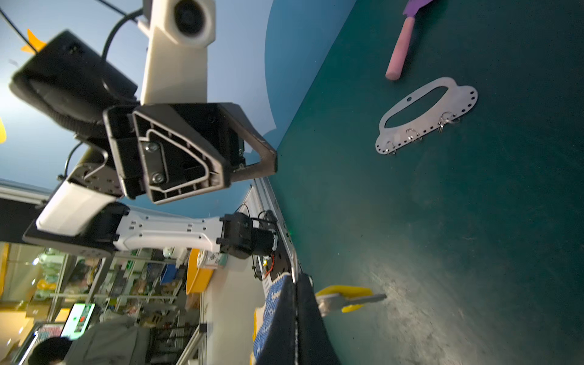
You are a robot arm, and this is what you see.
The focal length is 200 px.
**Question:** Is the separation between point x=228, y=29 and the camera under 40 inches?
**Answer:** yes

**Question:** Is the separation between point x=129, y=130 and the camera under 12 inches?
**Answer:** yes

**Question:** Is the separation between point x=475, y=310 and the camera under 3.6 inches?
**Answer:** no

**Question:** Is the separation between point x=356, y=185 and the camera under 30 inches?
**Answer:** yes

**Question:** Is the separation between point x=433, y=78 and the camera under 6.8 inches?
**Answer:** no

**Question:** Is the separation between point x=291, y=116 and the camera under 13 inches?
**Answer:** no

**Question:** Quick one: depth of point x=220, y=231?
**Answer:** 17.5 inches

